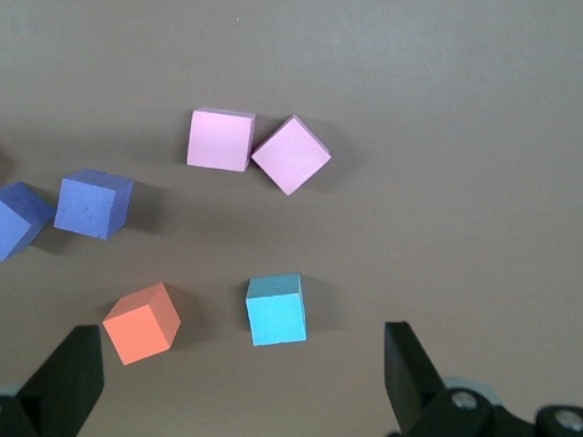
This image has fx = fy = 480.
Input: Distance and direction, both horizontal and vertical, from the gripper's aim to the pink cube seen at <293, 153>? In centimeters, please.
Output: Right: 3.3 centimeters and up: 2.1 centimeters.
Input: Where along the depth axis is the pink cube seen at <293, 153>, counting from the camera? In centimeters, please.
Output: 50.9 centimeters.
